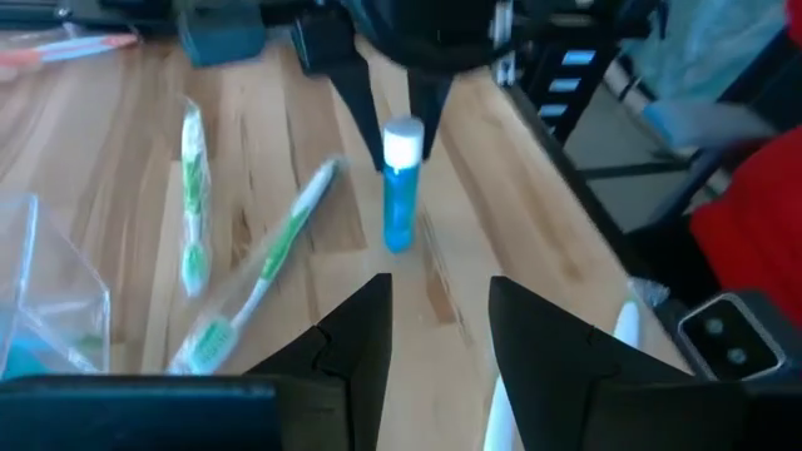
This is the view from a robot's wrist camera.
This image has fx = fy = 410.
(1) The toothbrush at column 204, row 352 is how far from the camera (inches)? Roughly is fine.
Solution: Around 8 inches.
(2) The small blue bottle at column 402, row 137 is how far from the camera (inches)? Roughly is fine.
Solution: Around 8 inches.
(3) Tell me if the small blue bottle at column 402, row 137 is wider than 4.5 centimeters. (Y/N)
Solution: N.
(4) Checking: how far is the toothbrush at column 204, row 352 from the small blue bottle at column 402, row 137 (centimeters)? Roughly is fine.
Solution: It comes to 15 centimeters.
